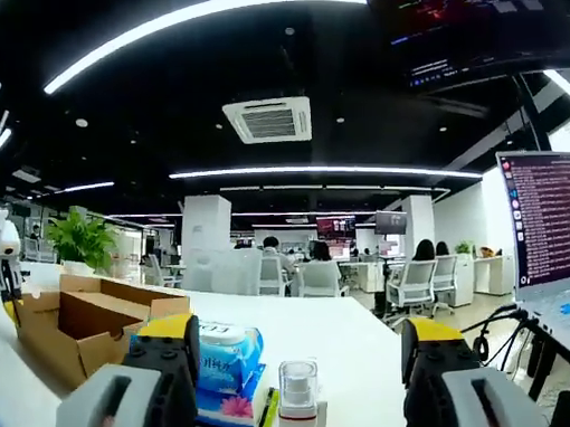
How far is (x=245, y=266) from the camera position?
1.258 metres

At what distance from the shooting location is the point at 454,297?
298.7cm

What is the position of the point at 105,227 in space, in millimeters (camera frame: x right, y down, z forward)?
(-780, 59, 802)

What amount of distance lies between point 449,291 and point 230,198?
4732 mm

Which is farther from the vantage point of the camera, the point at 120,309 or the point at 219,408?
the point at 120,309

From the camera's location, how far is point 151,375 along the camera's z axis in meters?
0.053

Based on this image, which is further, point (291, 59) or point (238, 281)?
point (291, 59)

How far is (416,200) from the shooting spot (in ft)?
17.322

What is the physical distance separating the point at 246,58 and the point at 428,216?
5.456 metres

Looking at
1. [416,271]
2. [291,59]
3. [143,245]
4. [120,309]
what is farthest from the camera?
[143,245]

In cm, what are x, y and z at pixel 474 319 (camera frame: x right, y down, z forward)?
(255.8, 144.1, 217.1)

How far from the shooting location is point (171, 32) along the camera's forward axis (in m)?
1.472

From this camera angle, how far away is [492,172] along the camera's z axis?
356.6cm

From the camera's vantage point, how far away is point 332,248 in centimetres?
352.1

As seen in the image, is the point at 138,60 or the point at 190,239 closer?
the point at 138,60

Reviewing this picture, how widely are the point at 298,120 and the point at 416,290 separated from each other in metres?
2.490

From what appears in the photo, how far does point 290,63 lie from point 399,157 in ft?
9.521

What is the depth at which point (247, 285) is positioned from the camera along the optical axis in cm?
120.1

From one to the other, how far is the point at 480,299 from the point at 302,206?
4236 mm

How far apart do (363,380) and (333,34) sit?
234.0 cm

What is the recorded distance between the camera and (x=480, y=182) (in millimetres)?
3919

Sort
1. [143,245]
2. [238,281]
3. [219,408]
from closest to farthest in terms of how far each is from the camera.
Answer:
[219,408] → [238,281] → [143,245]

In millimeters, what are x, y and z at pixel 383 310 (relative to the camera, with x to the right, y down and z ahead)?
(1497, 1476, 3144)
